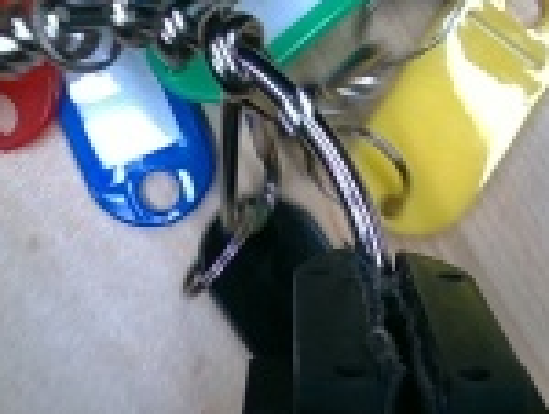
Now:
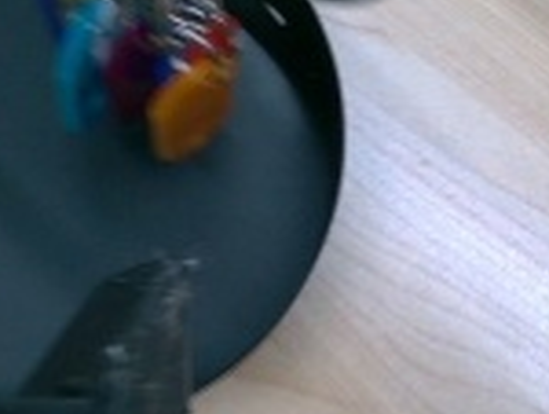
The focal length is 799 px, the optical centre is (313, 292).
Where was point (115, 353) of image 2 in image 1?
on the gripper
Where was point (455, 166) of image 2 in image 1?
out of view
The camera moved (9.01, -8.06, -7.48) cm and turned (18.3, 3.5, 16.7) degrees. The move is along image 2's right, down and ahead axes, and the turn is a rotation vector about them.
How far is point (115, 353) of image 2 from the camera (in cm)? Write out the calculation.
In image 1: it moves with the camera, so can't triangulate
Depth ≈ 8.0 cm
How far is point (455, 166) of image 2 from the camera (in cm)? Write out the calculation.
In image 1: out of view, so can't triangulate
Depth ≈ 24.2 cm
